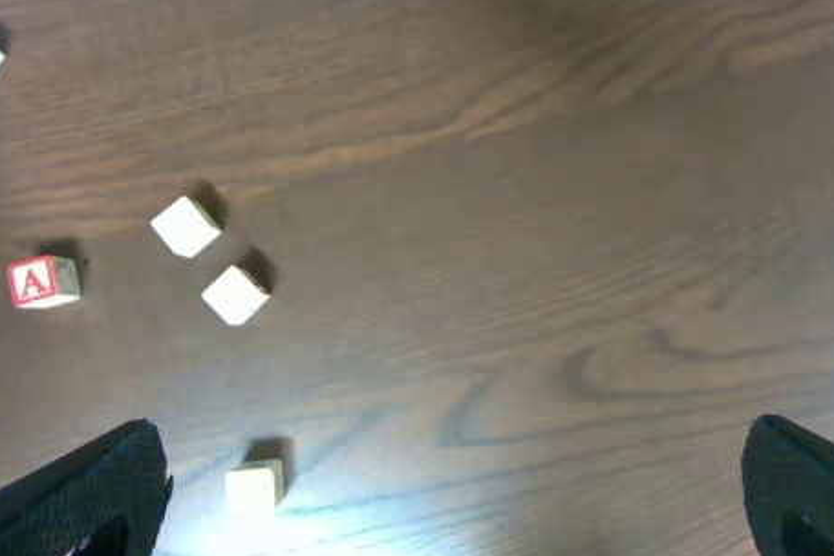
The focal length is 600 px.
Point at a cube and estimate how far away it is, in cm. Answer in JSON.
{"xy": [41, 277], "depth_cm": 41.0}
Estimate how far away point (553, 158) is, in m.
0.466
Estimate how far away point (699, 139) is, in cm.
47.2
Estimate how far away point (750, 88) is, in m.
0.479
